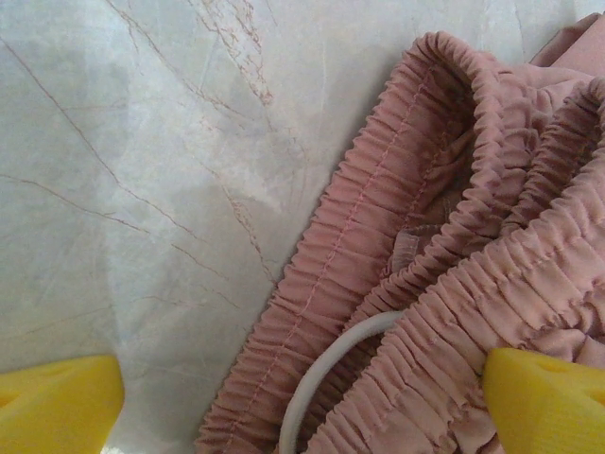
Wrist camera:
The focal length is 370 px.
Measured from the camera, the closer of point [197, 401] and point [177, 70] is point [177, 70].
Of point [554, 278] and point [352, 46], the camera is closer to point [554, 278].
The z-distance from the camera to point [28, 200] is seven centimetres.
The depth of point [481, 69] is nine centimetres.
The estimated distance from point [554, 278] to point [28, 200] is eleven centimetres.
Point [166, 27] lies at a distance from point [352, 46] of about five centimetres.
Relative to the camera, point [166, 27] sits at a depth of eight centimetres.
